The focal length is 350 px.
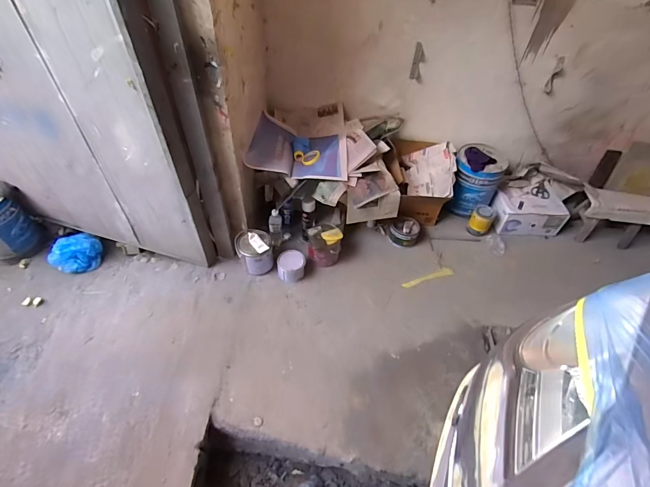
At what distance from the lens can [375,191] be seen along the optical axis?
1738 millimetres

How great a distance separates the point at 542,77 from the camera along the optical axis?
5.849 ft

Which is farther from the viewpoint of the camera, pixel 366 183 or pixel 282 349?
pixel 366 183

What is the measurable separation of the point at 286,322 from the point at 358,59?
4.536 ft

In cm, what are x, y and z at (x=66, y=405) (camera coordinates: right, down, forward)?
(-102.6, 64.3, 139.9)

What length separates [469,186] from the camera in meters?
1.963

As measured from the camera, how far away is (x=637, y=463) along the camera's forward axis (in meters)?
0.501

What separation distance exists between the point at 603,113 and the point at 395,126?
3.629 feet

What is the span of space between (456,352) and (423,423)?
0.357 metres

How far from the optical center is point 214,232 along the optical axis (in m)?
1.744

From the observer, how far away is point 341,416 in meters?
1.318

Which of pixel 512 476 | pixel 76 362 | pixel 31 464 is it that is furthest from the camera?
pixel 76 362

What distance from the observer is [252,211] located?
6.283ft

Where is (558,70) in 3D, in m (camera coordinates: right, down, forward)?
(1.170, -0.871, 1.770)

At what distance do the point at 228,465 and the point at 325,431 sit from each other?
438 mm

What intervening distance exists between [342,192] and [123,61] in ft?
3.238

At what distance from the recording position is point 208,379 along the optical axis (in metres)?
1.430

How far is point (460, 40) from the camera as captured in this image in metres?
1.713

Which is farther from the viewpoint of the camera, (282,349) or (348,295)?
(348,295)

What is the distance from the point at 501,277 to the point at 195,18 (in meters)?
1.879

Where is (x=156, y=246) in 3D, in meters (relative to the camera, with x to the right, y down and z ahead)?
(-0.888, 0.016, 1.856)

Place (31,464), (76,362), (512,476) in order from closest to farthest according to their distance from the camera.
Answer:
1. (512,476)
2. (31,464)
3. (76,362)
